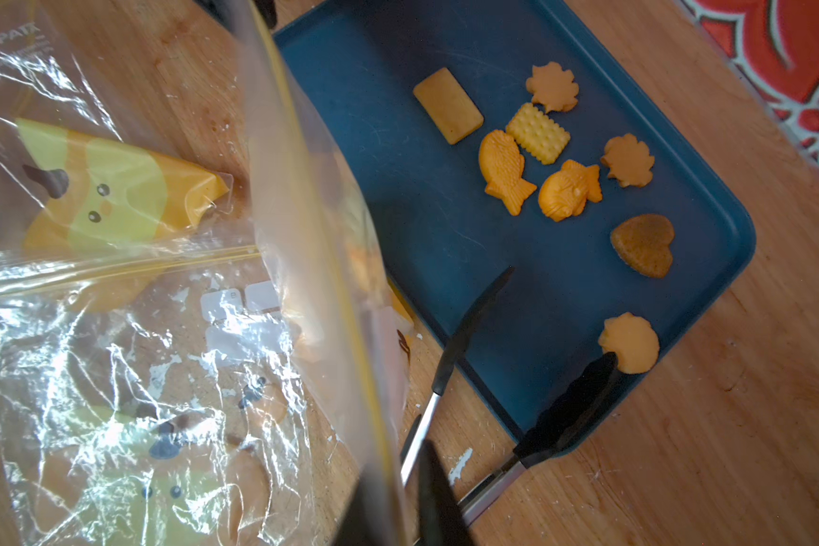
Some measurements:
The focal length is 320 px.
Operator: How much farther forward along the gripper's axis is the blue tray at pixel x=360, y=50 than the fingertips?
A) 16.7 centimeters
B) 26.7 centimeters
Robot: B
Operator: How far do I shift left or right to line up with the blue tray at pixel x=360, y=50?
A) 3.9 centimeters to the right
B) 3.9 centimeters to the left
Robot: B
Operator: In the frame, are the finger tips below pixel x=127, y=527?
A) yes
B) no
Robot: B
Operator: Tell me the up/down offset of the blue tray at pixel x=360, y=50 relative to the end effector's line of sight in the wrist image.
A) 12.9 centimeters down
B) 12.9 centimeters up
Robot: B
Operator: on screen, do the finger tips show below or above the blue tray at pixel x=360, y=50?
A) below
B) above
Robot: A
